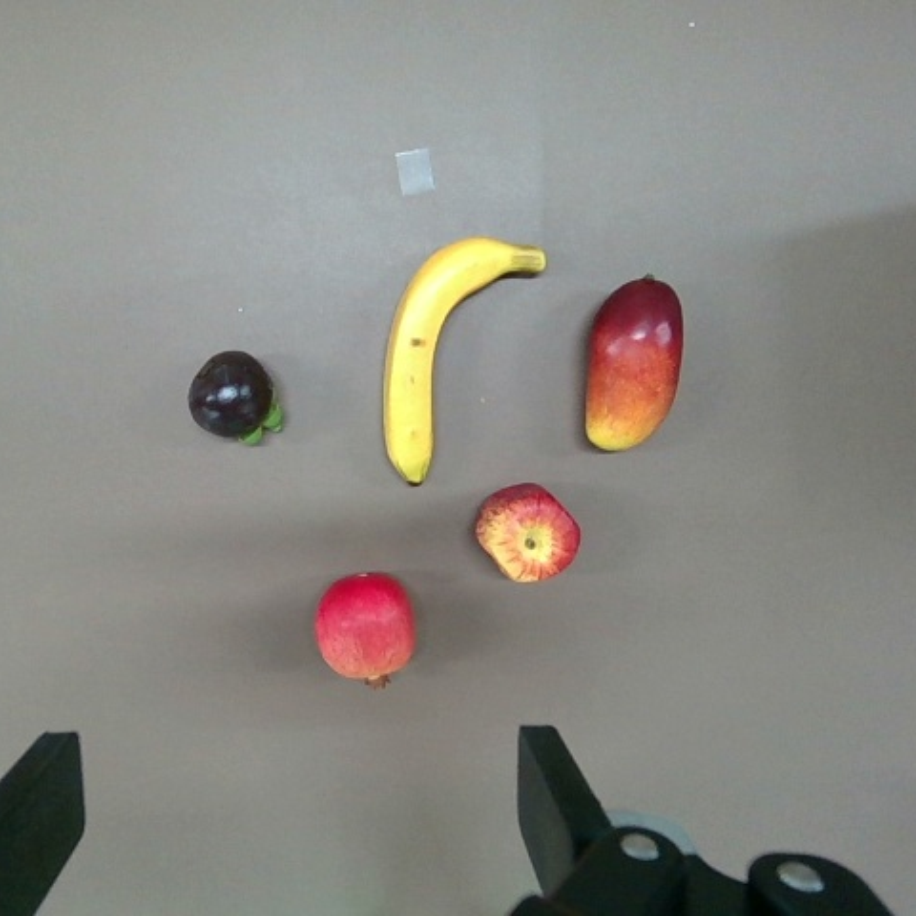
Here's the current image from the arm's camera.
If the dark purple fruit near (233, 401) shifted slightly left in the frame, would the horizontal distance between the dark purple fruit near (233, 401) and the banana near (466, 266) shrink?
no
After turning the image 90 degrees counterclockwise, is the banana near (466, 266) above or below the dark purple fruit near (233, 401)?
above
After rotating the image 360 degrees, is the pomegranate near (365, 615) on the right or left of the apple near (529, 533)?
left
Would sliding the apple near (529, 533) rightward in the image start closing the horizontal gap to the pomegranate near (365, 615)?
no
